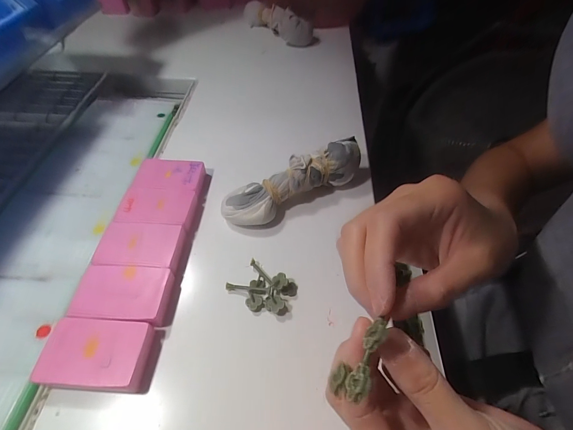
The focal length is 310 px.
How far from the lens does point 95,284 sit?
9.90 inches

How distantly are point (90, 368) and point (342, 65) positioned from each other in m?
0.585

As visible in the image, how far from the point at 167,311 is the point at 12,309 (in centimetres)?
12.2

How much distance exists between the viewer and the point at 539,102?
0.838 m

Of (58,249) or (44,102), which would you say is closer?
(58,249)

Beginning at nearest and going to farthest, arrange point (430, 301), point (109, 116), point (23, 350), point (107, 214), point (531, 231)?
point (430, 301)
point (23, 350)
point (531, 231)
point (107, 214)
point (109, 116)

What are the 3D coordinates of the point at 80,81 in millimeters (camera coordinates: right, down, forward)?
(-319, -208, 475)

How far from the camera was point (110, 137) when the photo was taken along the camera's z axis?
15.14 inches

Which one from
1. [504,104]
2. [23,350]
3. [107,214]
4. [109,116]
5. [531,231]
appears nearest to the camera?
[23,350]

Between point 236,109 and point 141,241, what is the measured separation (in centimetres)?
39.5

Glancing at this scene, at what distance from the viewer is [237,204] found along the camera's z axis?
0.299 meters

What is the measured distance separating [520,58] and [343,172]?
82.8cm

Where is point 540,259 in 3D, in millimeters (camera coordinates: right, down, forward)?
(208, 37, 250)

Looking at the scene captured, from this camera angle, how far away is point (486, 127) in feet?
2.962

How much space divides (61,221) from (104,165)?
0.276ft

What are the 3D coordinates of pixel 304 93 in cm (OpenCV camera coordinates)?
(3.5, -24.0, 60.2)

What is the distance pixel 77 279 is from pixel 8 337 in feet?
0.191

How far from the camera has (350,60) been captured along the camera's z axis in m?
0.574

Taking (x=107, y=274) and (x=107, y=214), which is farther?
(x=107, y=214)

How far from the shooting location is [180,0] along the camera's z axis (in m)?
0.634

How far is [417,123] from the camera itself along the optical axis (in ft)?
3.007

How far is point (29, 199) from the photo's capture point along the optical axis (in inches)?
12.65

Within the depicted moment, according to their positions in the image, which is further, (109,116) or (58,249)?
(109,116)
